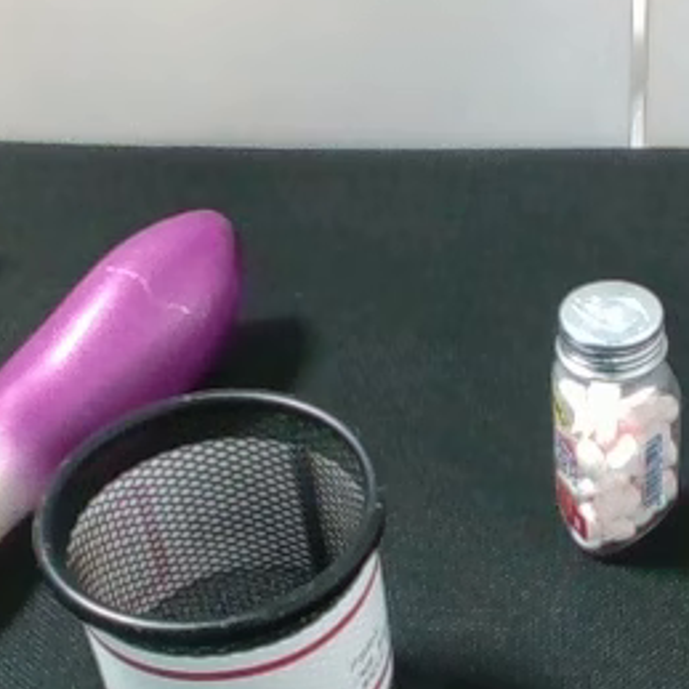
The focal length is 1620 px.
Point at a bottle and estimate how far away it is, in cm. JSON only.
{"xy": [615, 440], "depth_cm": 49.3}
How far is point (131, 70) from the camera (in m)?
0.704
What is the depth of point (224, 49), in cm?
69.5
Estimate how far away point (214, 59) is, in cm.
69.9
